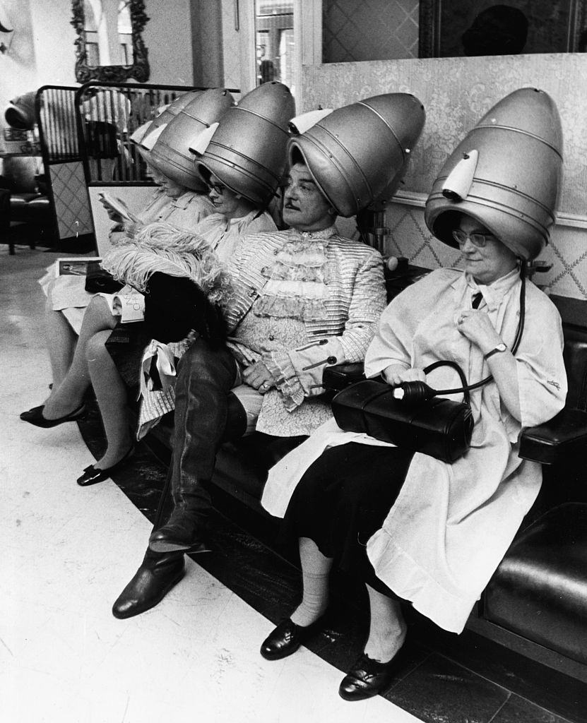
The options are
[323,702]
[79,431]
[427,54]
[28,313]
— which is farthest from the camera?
[28,313]

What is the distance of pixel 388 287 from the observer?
254 centimetres

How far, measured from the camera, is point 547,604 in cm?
151

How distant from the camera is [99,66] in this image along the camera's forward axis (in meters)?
7.53

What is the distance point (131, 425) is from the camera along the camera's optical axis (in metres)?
3.00

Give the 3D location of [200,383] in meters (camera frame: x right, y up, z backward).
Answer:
(-0.28, -0.07, -2.17)

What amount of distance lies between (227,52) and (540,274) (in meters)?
3.12

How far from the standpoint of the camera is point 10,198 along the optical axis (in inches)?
312

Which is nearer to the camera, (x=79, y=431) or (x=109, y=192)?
(x=79, y=431)

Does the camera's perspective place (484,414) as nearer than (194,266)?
Yes

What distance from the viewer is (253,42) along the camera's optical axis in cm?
415

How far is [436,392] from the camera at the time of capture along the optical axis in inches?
72.0

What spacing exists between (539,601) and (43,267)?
6.57m

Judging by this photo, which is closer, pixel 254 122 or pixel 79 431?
pixel 254 122

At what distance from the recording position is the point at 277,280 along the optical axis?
96.3 inches

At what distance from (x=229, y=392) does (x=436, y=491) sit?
2.64 feet

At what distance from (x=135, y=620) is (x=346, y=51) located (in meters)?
2.35

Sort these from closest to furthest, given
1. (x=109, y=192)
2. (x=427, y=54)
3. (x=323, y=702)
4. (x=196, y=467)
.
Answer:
(x=323, y=702), (x=196, y=467), (x=427, y=54), (x=109, y=192)

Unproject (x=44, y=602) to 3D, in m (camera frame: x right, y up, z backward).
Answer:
(-0.74, -0.72, -2.17)

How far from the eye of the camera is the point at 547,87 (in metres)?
2.21

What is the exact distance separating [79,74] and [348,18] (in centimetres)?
556

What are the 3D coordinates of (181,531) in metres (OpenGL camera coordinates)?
(-0.31, -0.47, -2.04)

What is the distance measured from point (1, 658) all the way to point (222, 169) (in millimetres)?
1773
